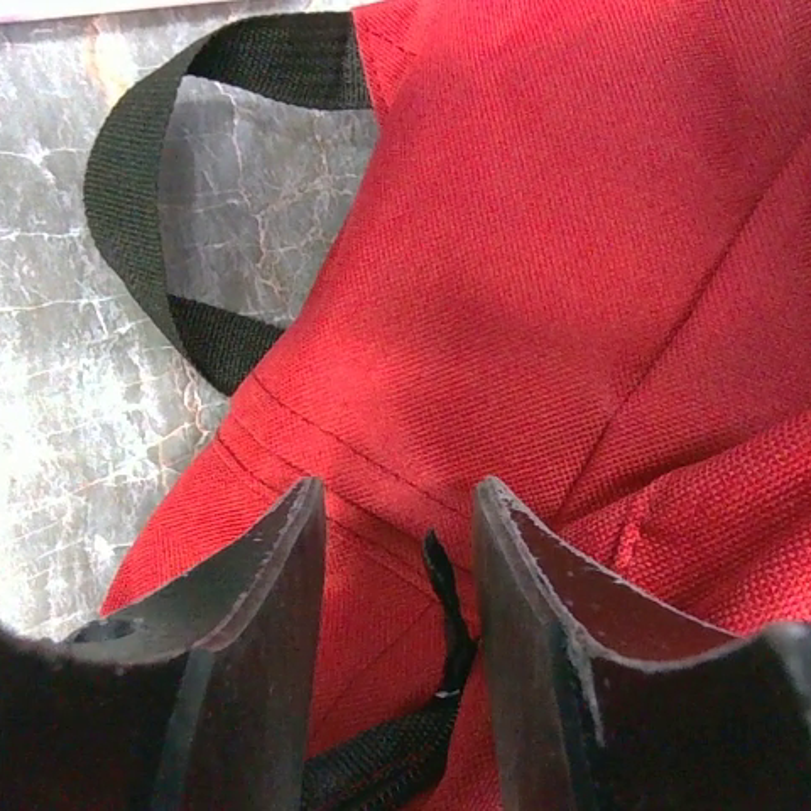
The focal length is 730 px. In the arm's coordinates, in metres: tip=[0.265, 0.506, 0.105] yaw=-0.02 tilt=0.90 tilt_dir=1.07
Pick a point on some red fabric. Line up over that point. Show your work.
Red fabric: at (627, 283)
Spot straight below the gripper: (381, 482)
Gap right in the picture ≈ 0.037 m
Gap up in the picture ≈ 0.042 m
Picture right, in the arm's axes = (cos(yaw), sin(yaw)) = (cos(-0.02), sin(-0.02)) = (1.000, -0.020)
Picture up, in the arm's axes = (-sin(yaw), cos(yaw)) = (0.020, 1.000)
Move = gap right × picture right + gap up × picture up = 0.037 × (1.000, -0.020) + 0.042 × (0.020, 1.000) = (0.038, 0.041) m
Target = tip + move = (0.265, 0.506) + (0.038, 0.041) = (0.303, 0.547) m
Distance to move = √(0.038² + 0.041²) = 0.056 m
Lined up before moving (within 0.02 m)? 0.056 ≥ 0.02, so no
